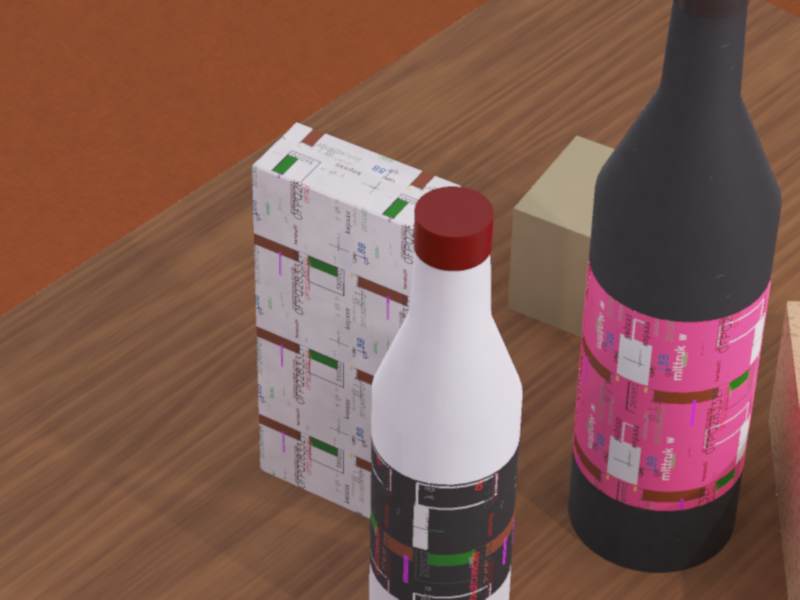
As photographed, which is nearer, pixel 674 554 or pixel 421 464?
pixel 421 464

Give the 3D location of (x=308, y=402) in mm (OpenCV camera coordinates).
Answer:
(-40, 45, 1158)

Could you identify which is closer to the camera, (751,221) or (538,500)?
(751,221)

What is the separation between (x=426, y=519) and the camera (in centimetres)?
105.6

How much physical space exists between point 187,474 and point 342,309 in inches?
5.57

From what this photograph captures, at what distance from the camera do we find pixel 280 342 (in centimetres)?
114.4

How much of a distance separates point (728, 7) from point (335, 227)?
19.4cm

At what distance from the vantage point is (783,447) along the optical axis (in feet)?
3.88

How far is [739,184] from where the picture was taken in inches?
40.75

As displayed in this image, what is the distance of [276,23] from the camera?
9.774 feet

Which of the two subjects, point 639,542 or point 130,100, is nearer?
point 639,542

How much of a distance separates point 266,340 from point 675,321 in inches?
7.49

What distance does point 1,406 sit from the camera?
4.052 ft

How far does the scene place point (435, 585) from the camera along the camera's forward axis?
108.2 cm

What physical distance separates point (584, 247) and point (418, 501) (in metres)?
0.23

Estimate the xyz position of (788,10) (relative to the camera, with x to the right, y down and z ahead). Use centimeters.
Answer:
(44.6, -33.2, 301.4)

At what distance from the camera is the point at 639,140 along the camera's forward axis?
3.413 feet
